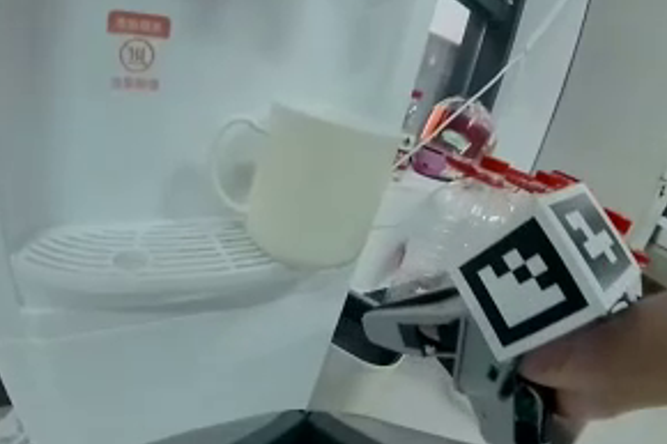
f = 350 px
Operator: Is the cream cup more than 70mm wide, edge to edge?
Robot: Yes
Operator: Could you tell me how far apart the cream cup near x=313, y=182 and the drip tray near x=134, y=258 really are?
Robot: 111mm
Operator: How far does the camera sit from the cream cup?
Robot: 188mm
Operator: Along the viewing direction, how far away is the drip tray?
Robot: 187mm
